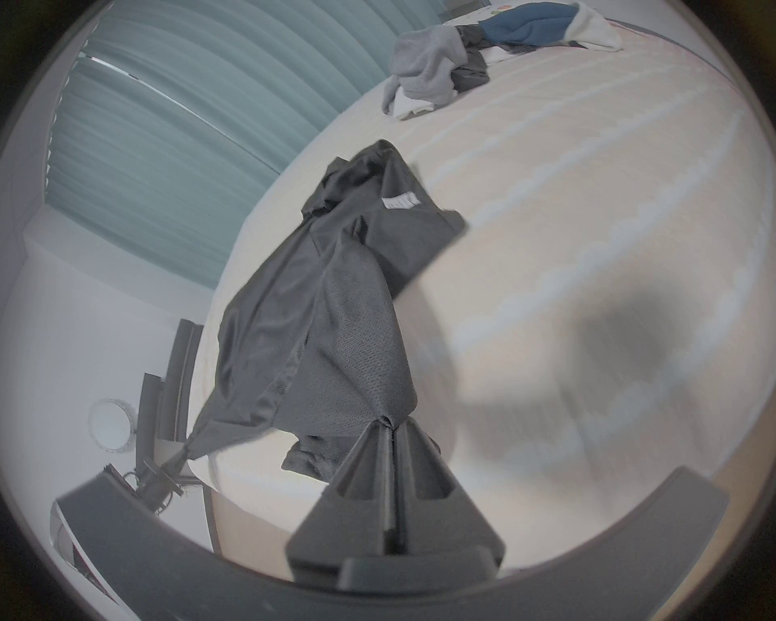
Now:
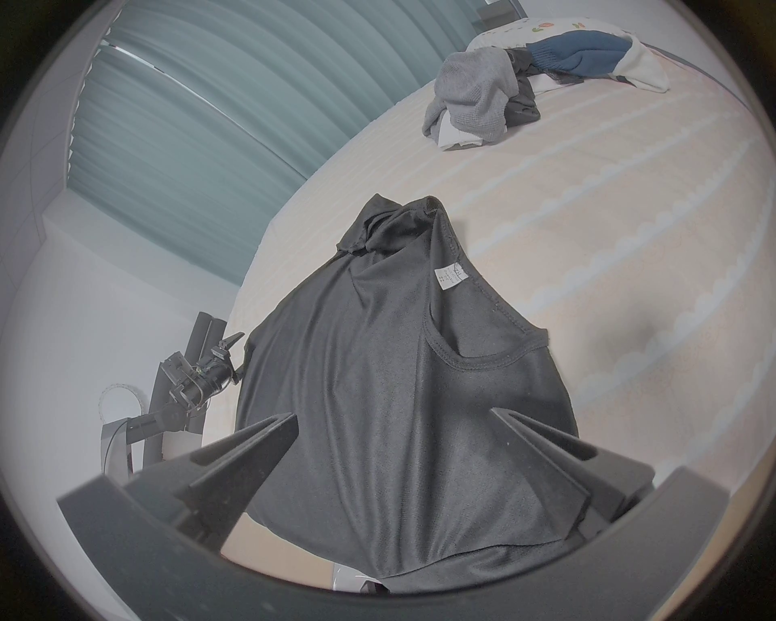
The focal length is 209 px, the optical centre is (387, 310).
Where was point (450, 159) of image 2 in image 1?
[405, 125]
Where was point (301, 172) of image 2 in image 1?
[275, 168]
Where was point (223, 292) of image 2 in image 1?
[202, 298]
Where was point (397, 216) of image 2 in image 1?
[351, 165]
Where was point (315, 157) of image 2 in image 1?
[289, 152]
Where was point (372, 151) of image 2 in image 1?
[339, 136]
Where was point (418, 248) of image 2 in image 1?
[371, 189]
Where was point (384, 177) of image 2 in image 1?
[347, 153]
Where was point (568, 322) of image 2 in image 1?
[514, 217]
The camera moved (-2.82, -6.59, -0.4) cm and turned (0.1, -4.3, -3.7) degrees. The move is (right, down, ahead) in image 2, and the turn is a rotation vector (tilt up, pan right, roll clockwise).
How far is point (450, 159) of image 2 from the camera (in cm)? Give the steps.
Match in image 1: (405, 125)
Lens distortion: too large to triangulate
Depth ~ 27.7 cm
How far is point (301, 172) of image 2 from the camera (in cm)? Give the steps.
Match in image 1: (275, 168)
Lens distortion: too large to triangulate
Depth ~ 127.1 cm
